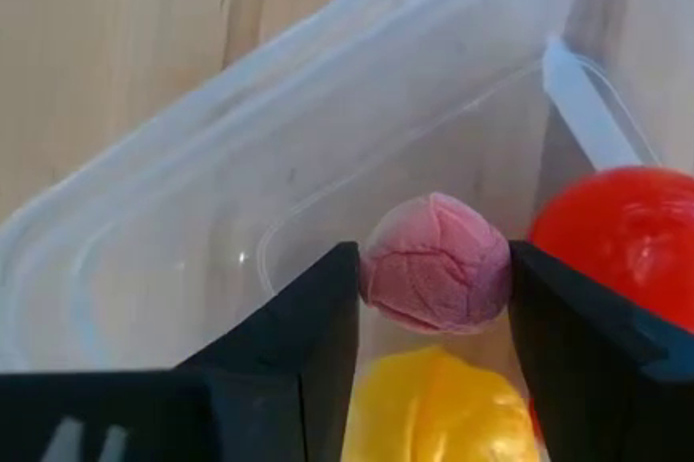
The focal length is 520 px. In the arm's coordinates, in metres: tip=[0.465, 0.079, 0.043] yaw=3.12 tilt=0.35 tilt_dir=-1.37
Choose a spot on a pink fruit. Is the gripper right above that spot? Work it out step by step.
Pink fruit: pixel (432, 266)
Where the gripper would land: (437, 264)
Error right in the image ≈ -0.001 m
Error up in the image ≈ 0.002 m
Image right, in the arm's axes = (cos(yaw), sin(yaw)) = (cos(3.12), sin(3.12)) = (-1.000, 0.022)
Image up, in the arm's axes = (-sin(yaw), cos(yaw)) = (-0.022, -1.000)
Move = error right × image right + error up × image up = -0.001 × (-1.000, 0.022) + 0.002 × (-0.022, -1.000) = (0.001, -0.002) m
Goal = tip + move = (0.465, 0.079) + (0.001, -0.002) = (0.466, 0.077) m
Length of the move = √(0.001² + (-0.002)²) = 0.002 m
Lined up (within 0.02 m)? 0.002 < 0.02, so yes
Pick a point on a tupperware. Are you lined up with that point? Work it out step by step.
Tupperware: pixel (189, 191)
Where the gripper would land: (437, 264)
Error right in the image ≈ -0.072 m
Error up in the image ≈ 0.013 m
Image right, in the arm's axes = (cos(yaw), sin(yaw)) = (cos(3.12), sin(3.12)) = (-1.000, 0.022)
Image up, in the arm's axes = (-sin(yaw), cos(yaw)) = (-0.022, -1.000)
Move = error right × image right + error up × image up = -0.072 × (-1.000, 0.022) + 0.013 × (-0.022, -1.000) = (0.072, -0.015) m
Goal = tip + move = (0.465, 0.079) + (0.072, -0.015) = (0.537, 0.064) m
Length of the move = √(0.072² + (-0.015)²) = 0.074 m
Lined up (within 0.02 m)? 0.074 ≥ 0.02, so no
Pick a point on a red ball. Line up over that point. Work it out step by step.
Red ball: pixel (654, 258)
Where the gripper would land: (437, 264)
Error right in the image ≈ 0.045 m
Error up in the image ≈ 0.002 m
Image right, in the arm's axes = (cos(yaw), sin(yaw)) = (cos(3.12), sin(3.12)) = (-1.000, 0.022)
Image up, in the arm's axes = (-sin(yaw), cos(yaw)) = (-0.022, -1.000)
Move = error right × image right + error up × image up = 0.045 × (-1.000, 0.022) + 0.002 × (-0.022, -1.000) = (-0.045, -0.001) m
Goal = tip + move = (0.465, 0.079) + (-0.045, -0.001) = (0.420, 0.078) m
Length of the move = √((-0.045)² + (-0.001)²) = 0.045 m
Lined up already (within 0.02 m)? 0.045 ≥ 0.02, so no
